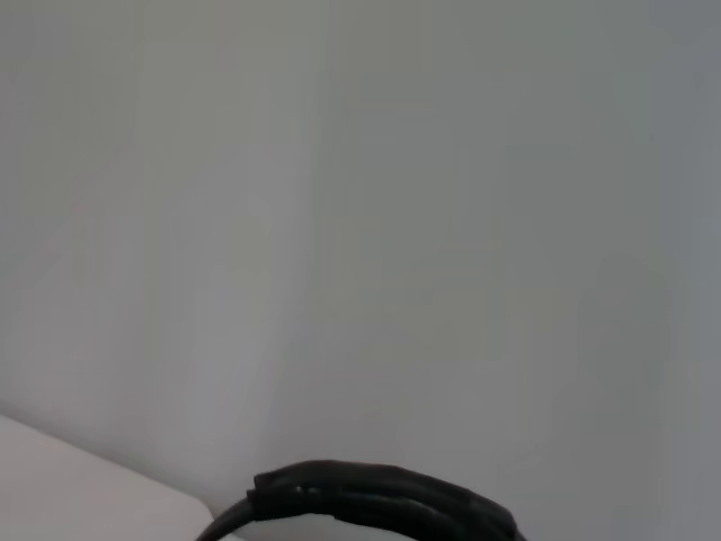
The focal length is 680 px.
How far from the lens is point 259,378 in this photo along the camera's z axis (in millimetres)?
524

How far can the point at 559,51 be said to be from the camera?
15.68 inches

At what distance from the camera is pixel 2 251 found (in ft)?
2.137

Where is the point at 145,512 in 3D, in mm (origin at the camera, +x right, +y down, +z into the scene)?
(-166, 179, 514)

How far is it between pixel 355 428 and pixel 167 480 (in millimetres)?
194

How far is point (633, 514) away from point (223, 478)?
30.8cm

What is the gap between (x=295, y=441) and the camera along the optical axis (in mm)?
512

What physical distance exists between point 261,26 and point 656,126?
279mm

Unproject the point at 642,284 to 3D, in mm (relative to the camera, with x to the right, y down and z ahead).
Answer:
(155, 7, 388)

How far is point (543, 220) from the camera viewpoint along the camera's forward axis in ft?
1.346

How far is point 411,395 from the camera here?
46.3 cm

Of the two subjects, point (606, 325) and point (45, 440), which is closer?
point (606, 325)

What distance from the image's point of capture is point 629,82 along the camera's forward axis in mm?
381

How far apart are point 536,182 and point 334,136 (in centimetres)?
14.5

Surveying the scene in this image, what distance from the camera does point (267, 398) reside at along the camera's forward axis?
522 mm

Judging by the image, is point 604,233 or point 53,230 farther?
point 53,230
